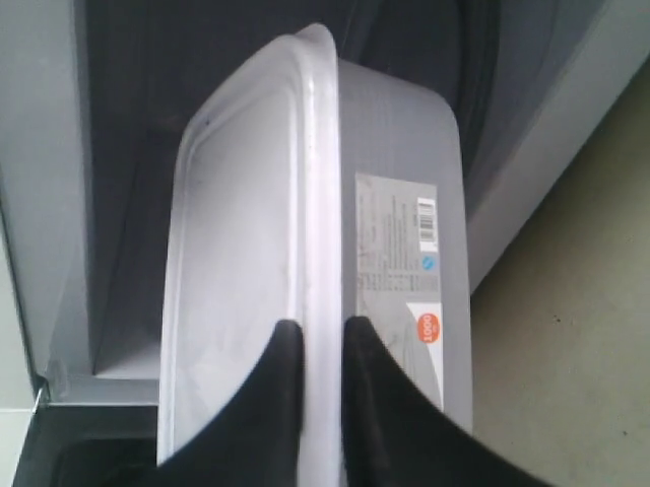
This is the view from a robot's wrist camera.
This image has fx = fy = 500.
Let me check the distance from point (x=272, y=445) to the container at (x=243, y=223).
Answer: 97 mm
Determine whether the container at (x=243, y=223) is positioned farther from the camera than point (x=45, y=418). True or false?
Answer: false
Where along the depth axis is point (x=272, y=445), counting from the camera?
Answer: 69 mm
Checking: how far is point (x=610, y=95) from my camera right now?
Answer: 218 mm
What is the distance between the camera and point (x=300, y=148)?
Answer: 127 mm
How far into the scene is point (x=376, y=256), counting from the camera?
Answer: 136 mm
